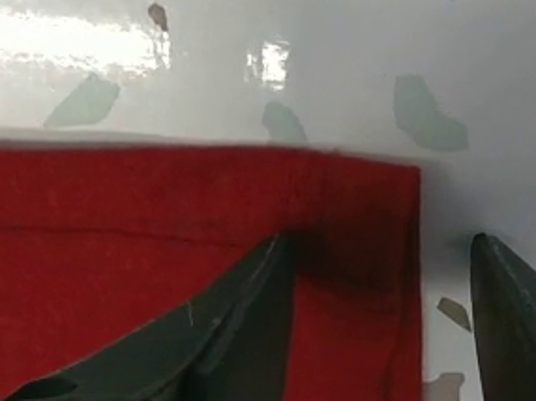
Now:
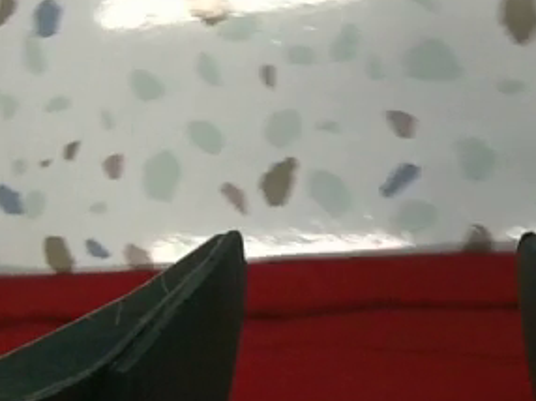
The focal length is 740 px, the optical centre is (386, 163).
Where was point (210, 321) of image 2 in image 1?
on the gripper
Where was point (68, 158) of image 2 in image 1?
out of view
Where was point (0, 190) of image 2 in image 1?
out of view
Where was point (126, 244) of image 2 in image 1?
out of view
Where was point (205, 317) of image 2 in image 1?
on the gripper
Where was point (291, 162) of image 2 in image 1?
out of view
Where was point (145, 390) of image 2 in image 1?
on the gripper
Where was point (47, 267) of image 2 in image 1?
out of view
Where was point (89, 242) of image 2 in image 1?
out of view
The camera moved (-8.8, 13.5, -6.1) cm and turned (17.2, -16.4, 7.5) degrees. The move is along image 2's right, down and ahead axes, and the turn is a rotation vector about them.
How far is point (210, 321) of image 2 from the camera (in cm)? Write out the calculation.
Match in image 1: it moves with the camera, so can't triangulate
Depth: about 11.9 cm
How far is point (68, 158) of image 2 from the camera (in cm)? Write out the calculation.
Match in image 1: out of view, so can't triangulate
Depth: about 29.6 cm
